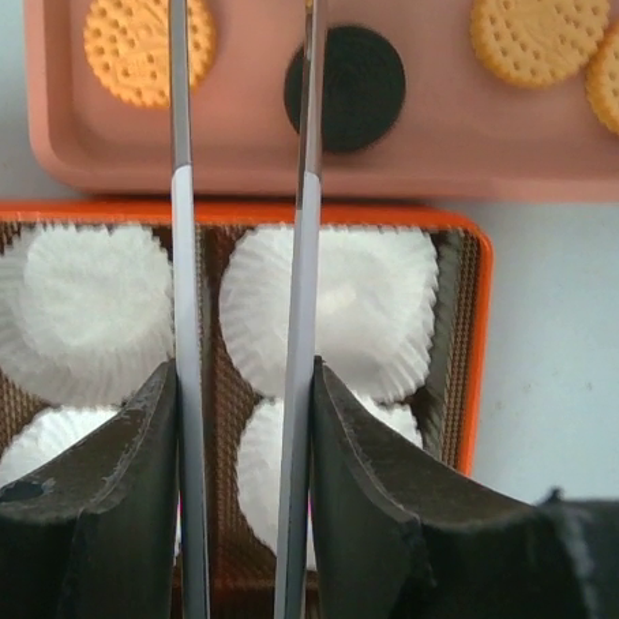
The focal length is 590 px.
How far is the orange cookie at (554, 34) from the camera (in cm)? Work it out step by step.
Real span ≈ 4.7 cm
Endpoints: (471, 34), (601, 34)
Span in pixels = 601 − 471 = 130 px
Distance from the camera = focal length × real span / span in pixels = 590 × 4.7 / 130 = 21.3 cm
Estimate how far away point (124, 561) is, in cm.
7.4
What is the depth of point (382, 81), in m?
0.22
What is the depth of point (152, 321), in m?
0.26
